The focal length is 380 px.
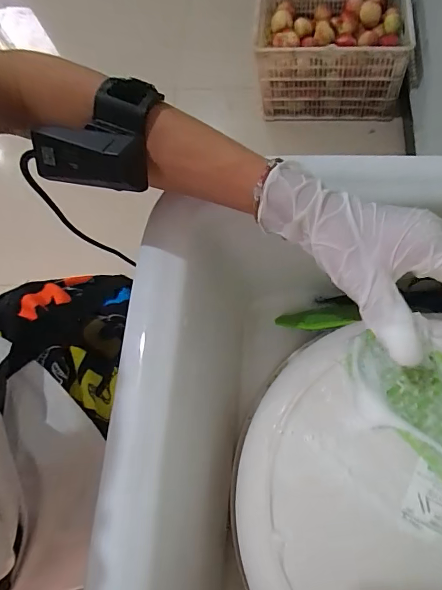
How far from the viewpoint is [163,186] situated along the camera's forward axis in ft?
1.00

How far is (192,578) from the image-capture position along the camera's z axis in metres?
0.37

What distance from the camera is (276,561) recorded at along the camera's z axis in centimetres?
24.1

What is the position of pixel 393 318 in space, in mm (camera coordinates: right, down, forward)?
(113, 16, 230)

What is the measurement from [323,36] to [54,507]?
1.41 meters

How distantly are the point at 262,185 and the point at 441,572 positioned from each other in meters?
0.27

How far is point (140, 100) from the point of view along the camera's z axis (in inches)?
10.96

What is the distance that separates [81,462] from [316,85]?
1.28m

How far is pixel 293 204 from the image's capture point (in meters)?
0.26

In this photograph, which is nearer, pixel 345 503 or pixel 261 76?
pixel 345 503

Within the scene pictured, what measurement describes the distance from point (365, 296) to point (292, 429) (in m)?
0.11

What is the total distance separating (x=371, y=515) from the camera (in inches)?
9.16

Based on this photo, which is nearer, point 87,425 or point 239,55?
point 87,425

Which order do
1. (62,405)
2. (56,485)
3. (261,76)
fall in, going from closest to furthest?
1. (56,485)
2. (62,405)
3. (261,76)

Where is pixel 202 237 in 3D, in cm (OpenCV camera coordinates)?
(-1.1, -5.0, 34.7)

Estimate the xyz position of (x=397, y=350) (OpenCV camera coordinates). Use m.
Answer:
(0.118, 0.037, 0.233)

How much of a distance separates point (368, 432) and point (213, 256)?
0.21 meters

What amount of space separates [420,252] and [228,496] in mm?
326

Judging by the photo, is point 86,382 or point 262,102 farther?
point 262,102

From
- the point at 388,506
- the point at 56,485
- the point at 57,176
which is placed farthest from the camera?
the point at 56,485

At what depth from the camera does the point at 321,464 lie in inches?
10.10

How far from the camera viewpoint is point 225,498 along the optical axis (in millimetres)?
405

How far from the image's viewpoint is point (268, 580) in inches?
9.41
